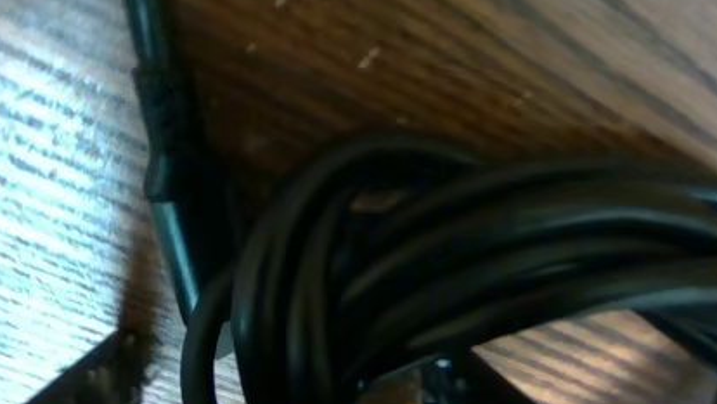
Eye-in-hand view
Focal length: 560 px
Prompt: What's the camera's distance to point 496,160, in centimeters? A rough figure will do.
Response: around 8 centimeters

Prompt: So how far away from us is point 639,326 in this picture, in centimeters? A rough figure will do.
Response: around 10 centimeters

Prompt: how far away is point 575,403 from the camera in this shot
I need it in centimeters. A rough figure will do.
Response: around 11 centimeters

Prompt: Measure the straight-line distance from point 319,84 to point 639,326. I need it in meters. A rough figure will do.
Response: around 0.07 meters

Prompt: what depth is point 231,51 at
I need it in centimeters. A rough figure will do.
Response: around 7 centimeters

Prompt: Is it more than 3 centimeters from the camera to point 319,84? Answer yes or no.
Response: yes

